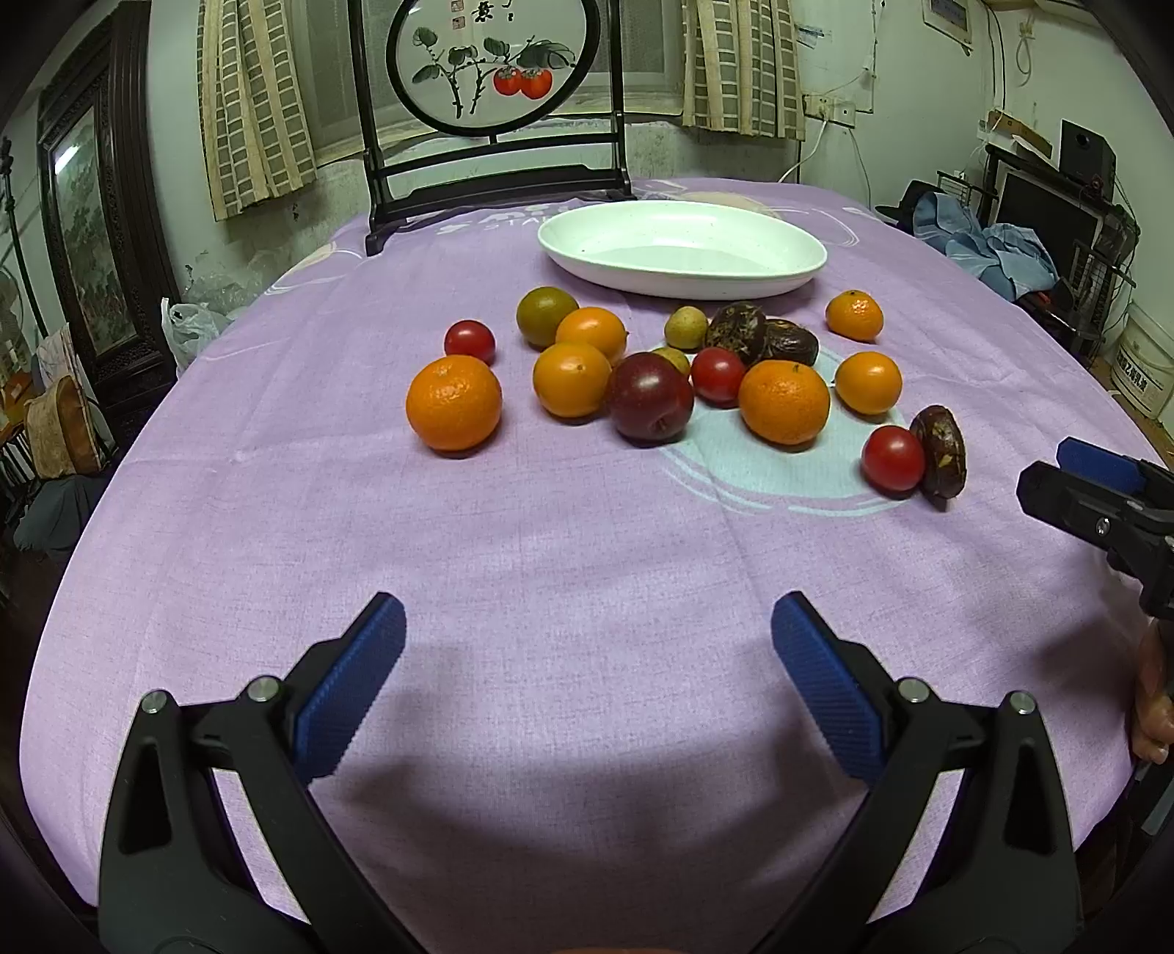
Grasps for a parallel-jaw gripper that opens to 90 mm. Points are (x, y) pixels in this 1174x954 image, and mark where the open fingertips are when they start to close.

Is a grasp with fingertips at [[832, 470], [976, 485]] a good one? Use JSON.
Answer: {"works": true}

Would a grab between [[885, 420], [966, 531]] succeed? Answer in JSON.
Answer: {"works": true}

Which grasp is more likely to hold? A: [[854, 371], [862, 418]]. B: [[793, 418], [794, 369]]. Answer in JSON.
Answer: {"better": "A", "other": "misses"}

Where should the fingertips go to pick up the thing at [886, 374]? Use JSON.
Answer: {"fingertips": [[820, 385], [907, 398]]}

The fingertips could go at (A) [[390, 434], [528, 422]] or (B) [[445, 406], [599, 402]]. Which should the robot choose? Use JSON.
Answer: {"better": "A", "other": "finger_hits_object"}

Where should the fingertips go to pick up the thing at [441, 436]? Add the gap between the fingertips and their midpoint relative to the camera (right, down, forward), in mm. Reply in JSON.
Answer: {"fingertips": [[387, 426], [536, 423]], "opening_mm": 76, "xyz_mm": [-60, -20, 203]}

